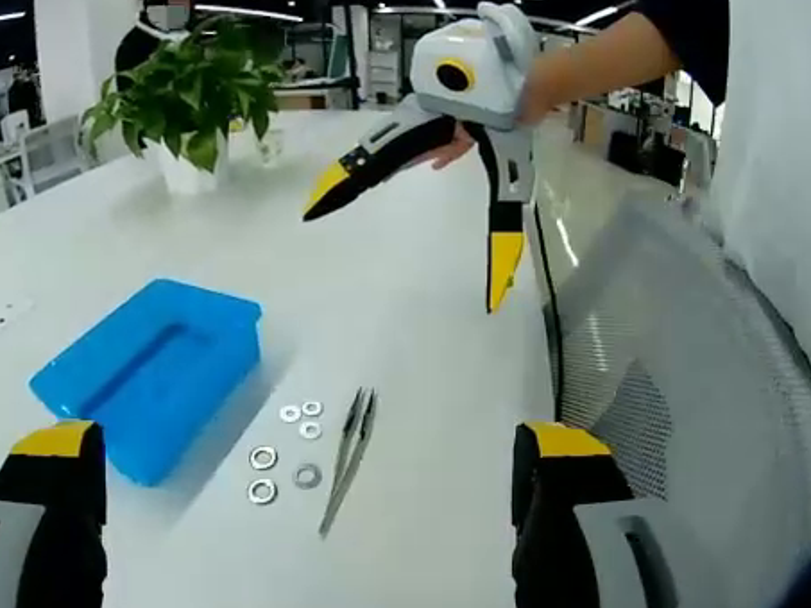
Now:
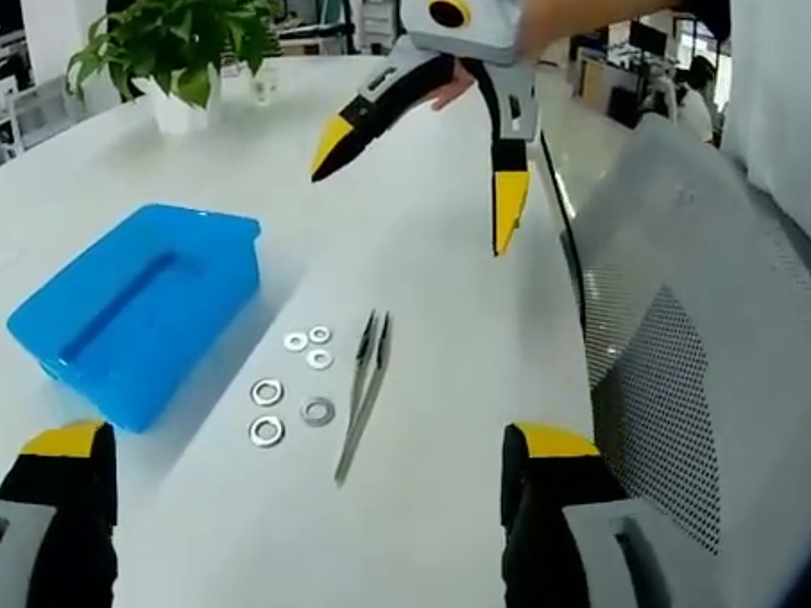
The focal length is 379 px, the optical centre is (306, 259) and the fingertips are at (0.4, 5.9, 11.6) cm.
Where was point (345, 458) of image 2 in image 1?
[329, 516]
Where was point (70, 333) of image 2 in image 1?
[86, 394]
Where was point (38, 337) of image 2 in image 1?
[56, 396]
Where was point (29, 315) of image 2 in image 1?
[49, 377]
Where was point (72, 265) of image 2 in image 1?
[88, 335]
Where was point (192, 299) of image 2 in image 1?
[197, 369]
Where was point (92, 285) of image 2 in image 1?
[106, 351]
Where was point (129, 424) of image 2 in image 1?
[140, 478]
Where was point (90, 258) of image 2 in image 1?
[104, 329]
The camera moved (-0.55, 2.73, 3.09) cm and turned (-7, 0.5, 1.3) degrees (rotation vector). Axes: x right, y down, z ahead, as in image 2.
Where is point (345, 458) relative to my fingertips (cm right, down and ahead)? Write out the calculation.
Match in image 1: (329, 516)
Lens distortion: significant, but it mostly cancels in the depth
With the camera's turn undone = (329, 516) rotated by (7, -0.5, -1.3) degrees = (329, 453)
Parallax in x = 329 - 345 = -16 px
Pixels from centre = 329 - 306 = 23 px
Depth = (focal length * move right - pixels from centre * move ahead) / parallax = (379 * (-0.55) - 23 * 3.09) / (-16) = (-208.45 - 71.07) / (-16) = -279.52 / (-16) = 17.5 cm
Right of the camera: about 2.0 cm
Down from the camera: about 10.3 cm
From the fingertips = (right, down, depth) - fingertips = (2.0, 10.3, 17.5) - (0.4, 5.9, 11.6) = (1.6, 4.4, 5.9) cm
If I closed now, would that point be between the fingertips? no
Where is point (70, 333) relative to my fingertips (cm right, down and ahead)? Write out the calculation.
Match in image 1: (86, 394)
Lens distortion: too large to triangulate
Depth by eye: about 24.5 cm
Right of the camera: about -18.0 cm
Down from the camera: about 5.7 cm
From the fingertips = (right, down, depth) - fingertips = (-18.0, 5.7, 24.5) - (0.4, 5.9, 11.6) = (-18.4, -0.2, 12.9) cm
If I closed now, would that point be between the fingertips? no
